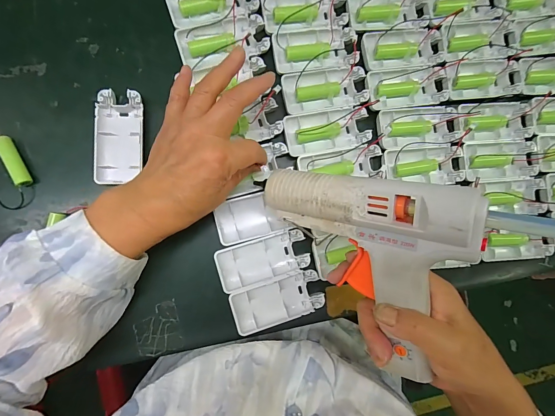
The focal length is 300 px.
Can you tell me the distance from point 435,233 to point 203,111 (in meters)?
0.199

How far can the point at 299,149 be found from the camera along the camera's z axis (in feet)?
1.078

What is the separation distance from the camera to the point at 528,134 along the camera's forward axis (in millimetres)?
352

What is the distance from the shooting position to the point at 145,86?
0.324 meters

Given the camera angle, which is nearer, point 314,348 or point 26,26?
point 314,348

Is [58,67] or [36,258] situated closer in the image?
[36,258]

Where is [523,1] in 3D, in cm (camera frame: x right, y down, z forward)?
(29.2, -24.5, 35.9)

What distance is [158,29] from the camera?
331 mm

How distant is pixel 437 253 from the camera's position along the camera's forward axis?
0.683ft

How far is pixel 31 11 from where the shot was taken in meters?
0.311

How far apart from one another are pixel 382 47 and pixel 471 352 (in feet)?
1.049

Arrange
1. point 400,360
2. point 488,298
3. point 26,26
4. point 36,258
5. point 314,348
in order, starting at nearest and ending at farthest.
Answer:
1. point 36,258
2. point 400,360
3. point 314,348
4. point 26,26
5. point 488,298

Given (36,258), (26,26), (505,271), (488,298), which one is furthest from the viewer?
(488,298)

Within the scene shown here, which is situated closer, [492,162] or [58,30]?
[58,30]

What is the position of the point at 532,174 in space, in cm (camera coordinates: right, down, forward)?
(29.6, -3.8, 35.0)

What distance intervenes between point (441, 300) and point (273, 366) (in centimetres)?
14.8

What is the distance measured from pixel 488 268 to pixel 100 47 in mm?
492

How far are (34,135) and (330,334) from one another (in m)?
0.388

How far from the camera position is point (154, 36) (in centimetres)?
33.1

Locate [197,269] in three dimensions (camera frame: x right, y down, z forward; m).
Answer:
(-0.085, 0.066, 0.322)

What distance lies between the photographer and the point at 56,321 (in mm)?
228

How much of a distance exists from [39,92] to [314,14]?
300mm

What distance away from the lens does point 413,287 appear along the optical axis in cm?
22.5
